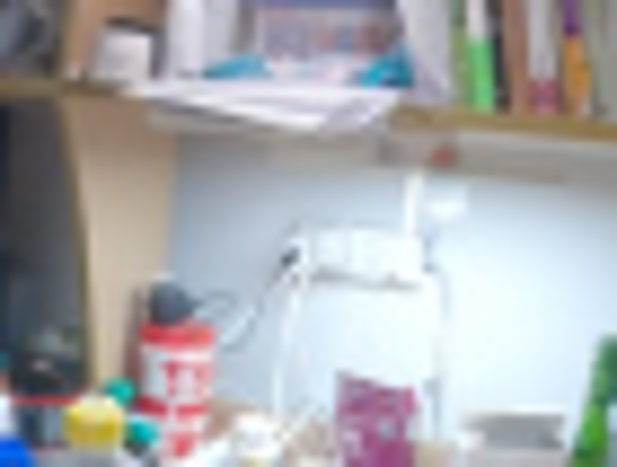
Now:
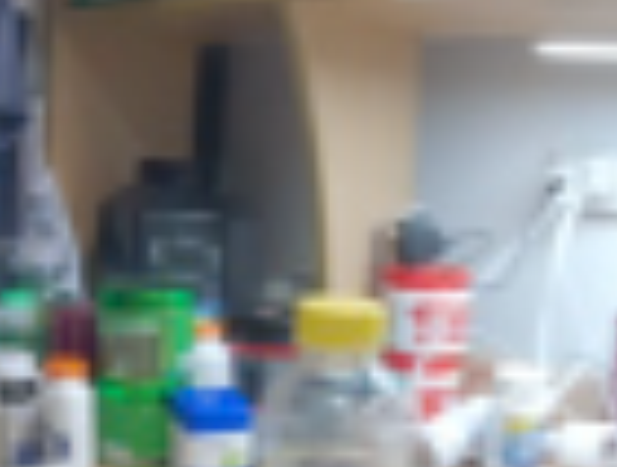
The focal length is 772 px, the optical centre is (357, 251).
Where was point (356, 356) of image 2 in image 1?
[106, 450]
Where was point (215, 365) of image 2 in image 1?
[1, 415]
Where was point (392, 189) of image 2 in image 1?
[148, 253]
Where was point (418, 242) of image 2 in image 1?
[170, 305]
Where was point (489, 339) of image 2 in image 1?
[231, 389]
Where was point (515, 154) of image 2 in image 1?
[258, 222]
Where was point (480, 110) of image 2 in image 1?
[232, 179]
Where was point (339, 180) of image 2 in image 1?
[103, 252]
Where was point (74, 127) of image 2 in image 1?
out of view
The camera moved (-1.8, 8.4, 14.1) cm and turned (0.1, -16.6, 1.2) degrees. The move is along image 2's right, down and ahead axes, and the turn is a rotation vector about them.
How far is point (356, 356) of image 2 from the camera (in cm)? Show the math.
Same point in image 1: (106, 450)
Lens distortion: too large to triangulate
Depth by eye: about 35.8 cm
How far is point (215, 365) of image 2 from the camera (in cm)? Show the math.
Same point in image 1: (1, 415)
Lens distortion: too large to triangulate
Depth by eye: about 78.3 cm
